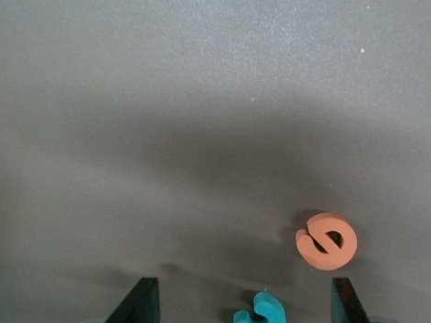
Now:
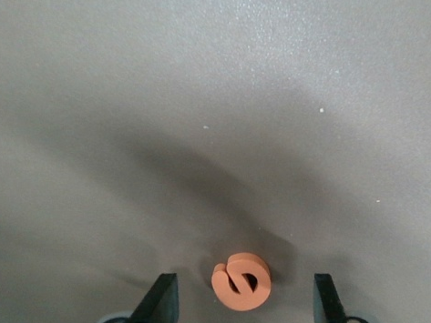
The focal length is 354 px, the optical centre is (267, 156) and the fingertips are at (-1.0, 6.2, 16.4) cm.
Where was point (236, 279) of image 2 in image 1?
[321, 240]
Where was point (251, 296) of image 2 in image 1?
[339, 252]
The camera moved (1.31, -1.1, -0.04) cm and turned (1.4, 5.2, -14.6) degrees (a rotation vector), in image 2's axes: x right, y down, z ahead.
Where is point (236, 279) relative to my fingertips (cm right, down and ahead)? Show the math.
Same point in image 1: (321, 240)
Lens distortion: small
With the camera's turn undone = (321, 240) rotated by (-1.4, -5.2, 14.6) degrees = (265, 255)
Parallax in x = 265 - 236 = 29 px
Pixels from centre = 265 - 267 = -2 px
Depth = (focal length · move right - pixels from centre · move ahead) / parallax = (354 · 1.31 - (-2) · (-0.04)) / 29 = (463.74 - 0.08) / 29 = 463.66 / 29 = 16.0 cm
Right of the camera = (x - centre x) · depth / focal length = (236 - 267) · 16.0 / 354 = -1.4 cm
Down from the camera = (y - centre y) · depth / focal length = (279 - 156) · 16.0 / 354 = 5.6 cm
From the fingertips = (right, down, depth) - fingertips = (-1.4, 5.6, 16.0) - (-1.0, 6.2, 16.4) = (-0.4, -0.6, -0.4) cm
If I closed now, would that point be between the fingertips? yes
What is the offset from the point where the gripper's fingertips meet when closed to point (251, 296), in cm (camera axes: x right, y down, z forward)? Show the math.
Same point in image 1: (339, 252)
Lens distortion: small
With the camera's turn undone = (339, 252) rotated by (-1.4, -5.2, 14.6) degrees = (279, 271)
Parallax in x = 279 - 251 = 28 px
Pixels from centre = 279 - 267 = 12 px
Depth = (focal length · move right - pixels from centre · move ahead) / parallax = (354 · 1.31 - 12 · (-0.04)) / 28 = (463.74 - (-0.48)) / 28 = 464.22 / 28 = 16.6 cm
Right of the camera = (x - centre x) · depth / focal length = (251 - 267) · 16.6 / 354 = -0.8 cm
Down from the camera = (y - centre y) · depth / focal length = (296 - 156) · 16.6 / 354 = 6.6 cm
From the fingertips = (right, down, depth) - fingertips = (-0.8, 6.6, 16.6) - (-1.0, 6.2, 16.4) = (0.2, 0.4, 0.2) cm
If I closed now, would that point be between the fingertips? yes
